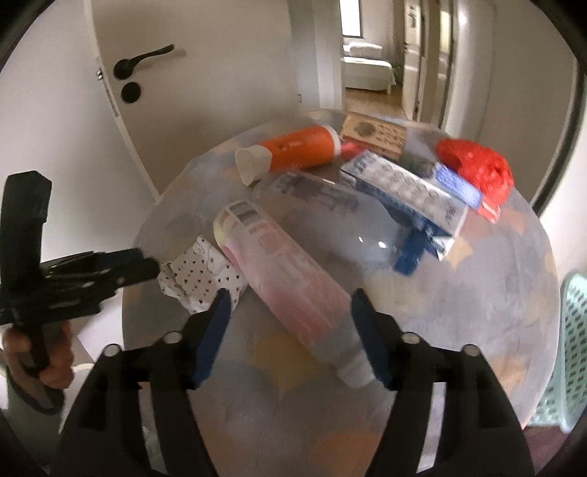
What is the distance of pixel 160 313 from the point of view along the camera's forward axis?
179 millimetres

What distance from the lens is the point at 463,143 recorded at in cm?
21.9

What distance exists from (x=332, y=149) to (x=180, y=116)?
0.482m

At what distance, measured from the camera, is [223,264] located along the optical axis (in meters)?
0.203

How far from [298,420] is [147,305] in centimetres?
17.4

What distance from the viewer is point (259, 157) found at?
0.198 meters

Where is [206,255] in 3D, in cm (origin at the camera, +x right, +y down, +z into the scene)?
(-8.6, 1.7, 21.3)

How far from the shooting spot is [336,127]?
340 mm

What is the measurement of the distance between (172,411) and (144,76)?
591mm

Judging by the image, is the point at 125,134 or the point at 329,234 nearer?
the point at 329,234

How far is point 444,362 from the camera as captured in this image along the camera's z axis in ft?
0.201

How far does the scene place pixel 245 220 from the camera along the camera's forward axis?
0.166 meters

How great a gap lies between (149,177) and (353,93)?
3.301m

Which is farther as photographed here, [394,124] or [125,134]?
[125,134]

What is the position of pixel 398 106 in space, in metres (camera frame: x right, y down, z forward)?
(1.403, -1.760, 2.404)

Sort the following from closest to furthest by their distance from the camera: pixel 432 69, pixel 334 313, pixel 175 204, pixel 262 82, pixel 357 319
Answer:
pixel 357 319 → pixel 334 313 → pixel 175 204 → pixel 262 82 → pixel 432 69

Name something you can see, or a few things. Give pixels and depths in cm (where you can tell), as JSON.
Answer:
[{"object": "pink tube", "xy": [290, 283], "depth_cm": 14.2}, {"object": "green basket", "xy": [572, 352]}, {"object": "orange tube", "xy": [294, 149], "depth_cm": 21.6}, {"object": "round desk", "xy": [495, 294]}]

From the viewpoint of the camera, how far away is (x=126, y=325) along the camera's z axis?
172mm
